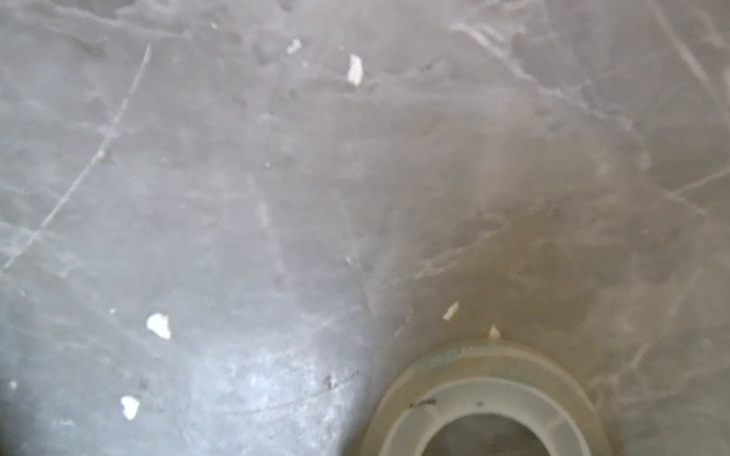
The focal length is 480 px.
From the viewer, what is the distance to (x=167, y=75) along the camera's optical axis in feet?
0.318

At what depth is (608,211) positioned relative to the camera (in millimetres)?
81

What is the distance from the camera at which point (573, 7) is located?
0.252 ft

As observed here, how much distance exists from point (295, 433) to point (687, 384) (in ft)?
0.255

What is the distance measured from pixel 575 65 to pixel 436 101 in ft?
0.081

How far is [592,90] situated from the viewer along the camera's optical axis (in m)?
0.078

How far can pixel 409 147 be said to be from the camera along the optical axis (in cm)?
8.8

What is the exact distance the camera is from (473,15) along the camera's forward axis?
0.081 m

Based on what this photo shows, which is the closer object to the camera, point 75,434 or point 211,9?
point 211,9

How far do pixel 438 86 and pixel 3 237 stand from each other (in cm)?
8.8

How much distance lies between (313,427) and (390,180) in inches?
1.94

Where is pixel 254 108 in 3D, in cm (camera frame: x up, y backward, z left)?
(2.0, -9.4, 1.9)

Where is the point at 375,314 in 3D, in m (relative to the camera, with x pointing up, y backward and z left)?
(-0.015, -0.095, -0.003)

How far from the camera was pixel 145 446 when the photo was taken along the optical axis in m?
0.112

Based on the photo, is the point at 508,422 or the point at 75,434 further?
the point at 75,434

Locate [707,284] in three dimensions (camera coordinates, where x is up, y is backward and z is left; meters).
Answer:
(-0.010, -0.078, -0.063)

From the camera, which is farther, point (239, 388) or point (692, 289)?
point (239, 388)

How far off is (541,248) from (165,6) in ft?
0.256

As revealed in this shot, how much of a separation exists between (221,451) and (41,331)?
42 mm

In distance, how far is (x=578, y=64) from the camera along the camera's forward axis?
7.8 centimetres

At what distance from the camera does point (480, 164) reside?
8.5 centimetres
